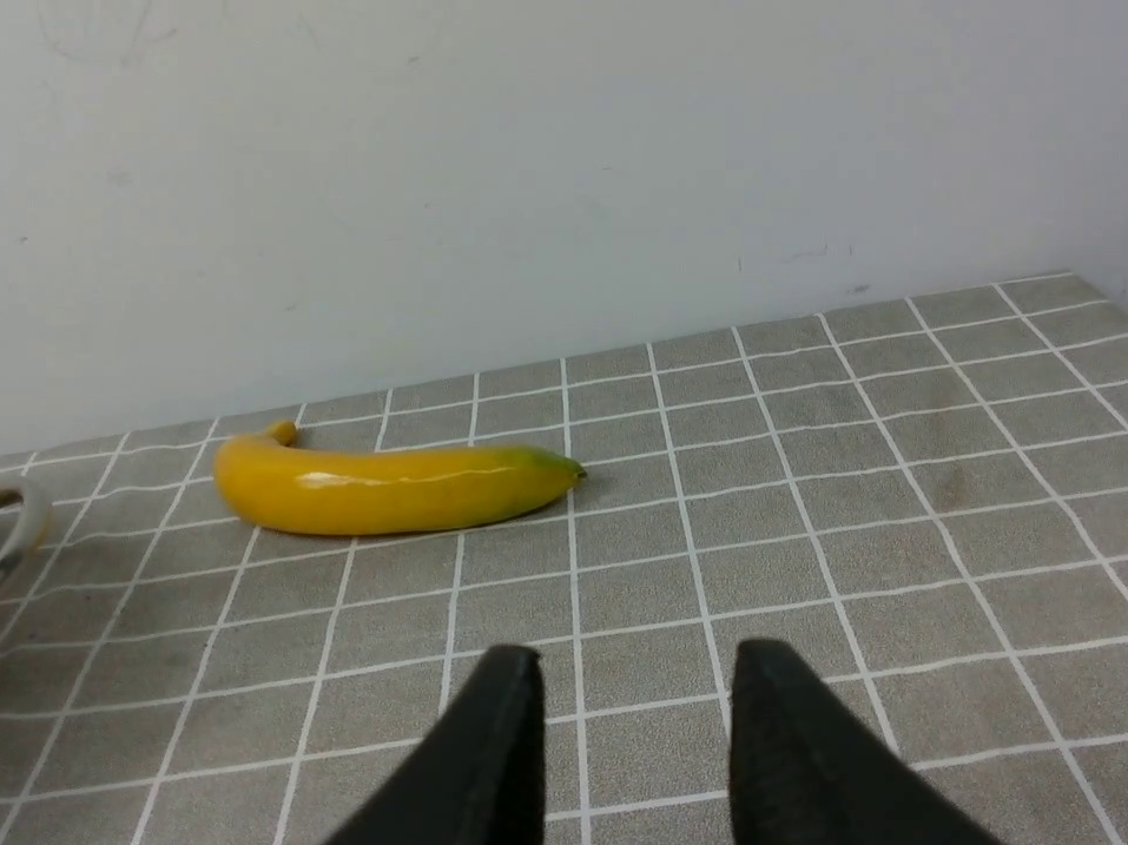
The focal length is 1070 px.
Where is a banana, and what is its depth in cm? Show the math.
Position in the image: (320, 493)
Endpoints: (214, 469), (545, 504)
Apparent size = sqrt((545 - 214)^2 + (504 - 469)^2) = 333 px
Physical size: about 15.5 cm
Distance from the camera = focal length * physical size / apparent size = 1070 * 15.5 / 333 = 49.8 cm
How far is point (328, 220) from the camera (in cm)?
54.6
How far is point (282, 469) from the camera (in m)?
0.473
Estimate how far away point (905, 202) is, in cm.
55.6
